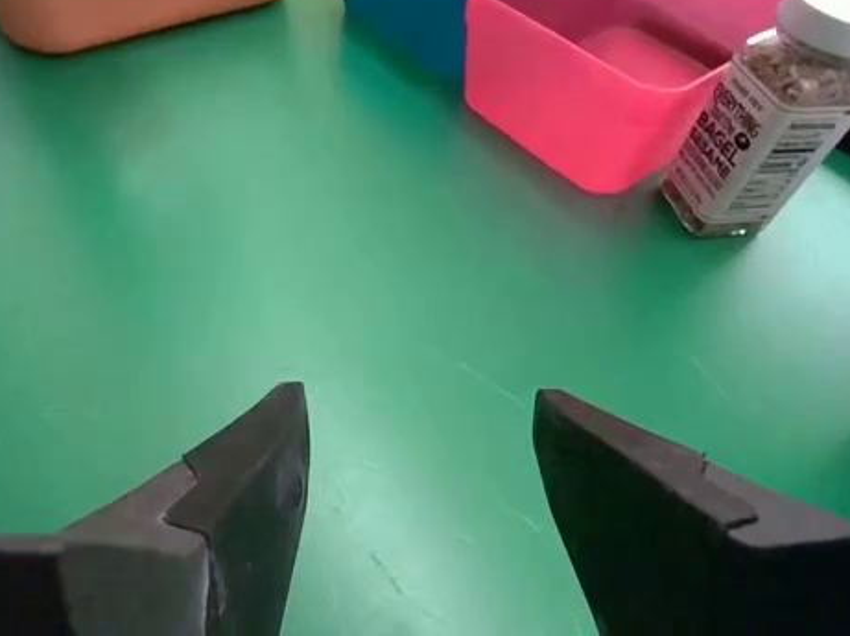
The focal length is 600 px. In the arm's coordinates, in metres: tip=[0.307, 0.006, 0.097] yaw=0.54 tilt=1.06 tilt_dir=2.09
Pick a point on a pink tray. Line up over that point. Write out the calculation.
Pink tray: pixel (611, 113)
Where the gripper would land: (394, 575)
Error right in the image: about 0.098 m
Error up in the image: about 0.185 m
Image right, in the arm's axes = (cos(yaw), sin(yaw)) = (cos(0.54), sin(0.54)) = (0.858, 0.514)
Image up, in the arm's axes = (-sin(yaw), cos(yaw)) = (-0.514, 0.858)
Move = error right * image right + error up * image up = 0.098 * (0.858, 0.514) + 0.185 * (-0.514, 0.858) = (-0.011, 0.209) m
Goal = tip + move = (0.307, 0.006) + (-0.011, 0.209) = (0.296, 0.215) m
Length of the move = sqrt((-0.011)^2 + 0.209^2) = 0.209 m
Already lined up (within 0.02 m)? 0.209 >= 0.02, so no
